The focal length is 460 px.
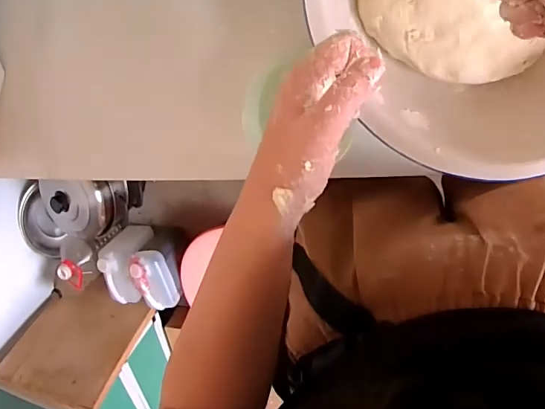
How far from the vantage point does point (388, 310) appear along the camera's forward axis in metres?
0.363

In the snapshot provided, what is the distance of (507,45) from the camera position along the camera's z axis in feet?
1.281

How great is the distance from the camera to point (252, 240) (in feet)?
0.946

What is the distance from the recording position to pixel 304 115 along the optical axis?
9.76 inches

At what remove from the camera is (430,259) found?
371mm

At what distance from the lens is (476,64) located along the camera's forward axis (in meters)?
0.406

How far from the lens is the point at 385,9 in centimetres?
39.1
